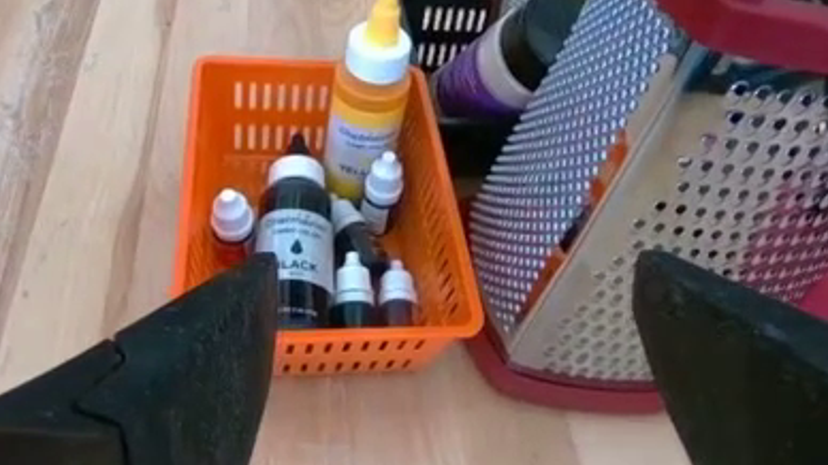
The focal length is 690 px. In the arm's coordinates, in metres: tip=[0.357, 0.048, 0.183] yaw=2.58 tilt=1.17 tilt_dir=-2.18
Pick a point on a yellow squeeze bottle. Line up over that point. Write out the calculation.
Yellow squeeze bottle: pixel (365, 84)
Spot straight below the gripper: below the image
Offset right in the image ≈ -0.009 m
Offset up in the image ≈ 0.173 m
Image right, in the arm's axes = (cos(yaw), sin(yaw)) = (cos(2.58), sin(2.58)) = (-0.846, 0.533)
Image up, in the arm's axes = (-sin(yaw), cos(yaw)) = (-0.533, -0.846)
Move = offset right * image right + offset up * image up = -0.009 * (-0.846, 0.533) + 0.173 * (-0.533, -0.846) = (-0.085, -0.151) m
Goal = tip + move = (0.357, 0.048) + (-0.085, -0.151) = (0.272, -0.103) m
Distance to move = sqrt((-0.085)^2 + (-0.151)^2) = 0.173 m
Lined up before the move (within 0.02 m)? 0.173 >= 0.02, so no
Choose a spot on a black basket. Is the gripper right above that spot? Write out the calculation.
Black basket: pixel (447, 18)
Spot straight below the gripper: below the image
Offset right in the image ≈ 0.040 m
Offset up in the image ≈ 0.292 m
Image right, in the arm's axes = (cos(yaw), sin(yaw)) = (cos(2.58), sin(2.58)) = (-0.846, 0.533)
Image up, in the arm's axes = (-sin(yaw), cos(yaw)) = (-0.533, -0.846)
Move = offset right * image right + offset up * image up = 0.040 * (-0.846, 0.533) + 0.292 * (-0.533, -0.846) = (-0.189, -0.226) m
Goal = tip + move = (0.357, 0.048) + (-0.189, -0.226) = (0.168, -0.178) m
Distance to move = sqrt((-0.189)^2 + (-0.226)^2) = 0.295 m
Lined up (within 0.02 m)? 0.295 >= 0.02, so no
